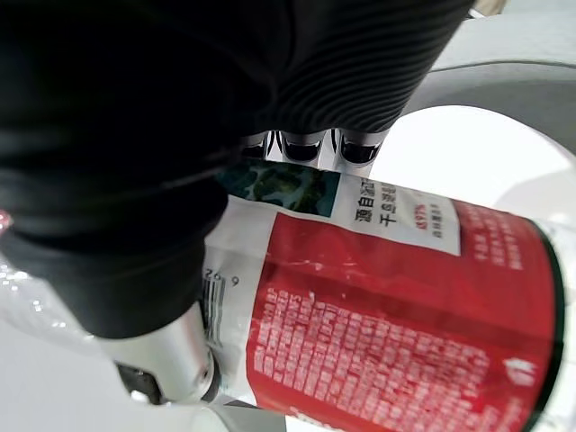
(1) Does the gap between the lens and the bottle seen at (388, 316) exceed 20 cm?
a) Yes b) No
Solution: b)
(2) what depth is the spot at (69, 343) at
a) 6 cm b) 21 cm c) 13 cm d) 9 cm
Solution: c)
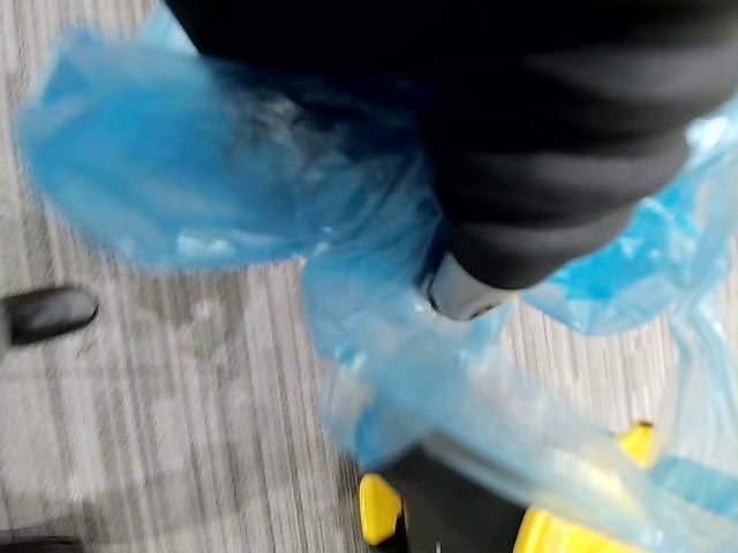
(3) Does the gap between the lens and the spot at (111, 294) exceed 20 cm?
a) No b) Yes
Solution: b)
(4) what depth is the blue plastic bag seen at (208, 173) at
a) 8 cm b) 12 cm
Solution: a)
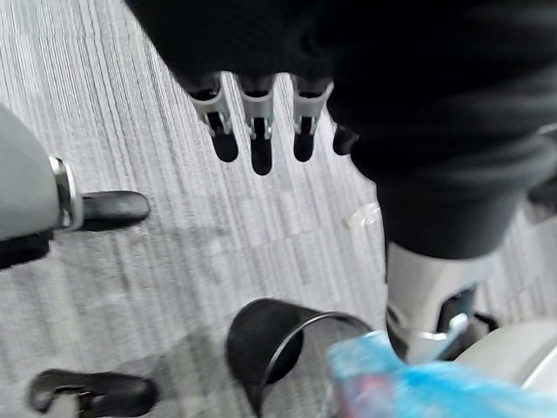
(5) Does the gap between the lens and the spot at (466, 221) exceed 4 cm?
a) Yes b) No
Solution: a)
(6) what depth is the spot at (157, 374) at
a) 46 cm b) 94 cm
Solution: a)
